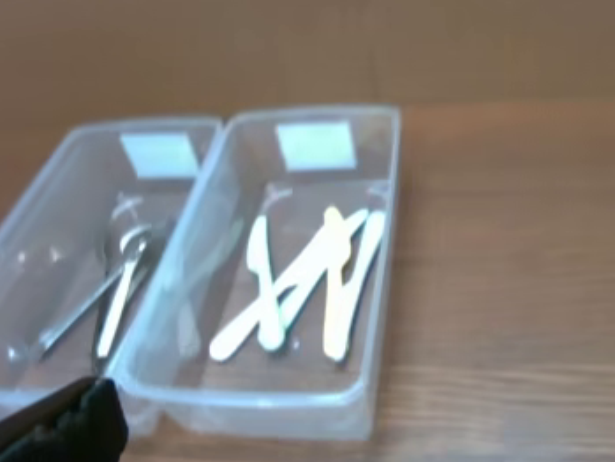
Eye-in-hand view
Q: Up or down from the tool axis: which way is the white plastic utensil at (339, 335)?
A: Down
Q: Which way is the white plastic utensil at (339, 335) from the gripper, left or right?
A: Left
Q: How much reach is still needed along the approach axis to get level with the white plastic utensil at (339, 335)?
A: 13.4in
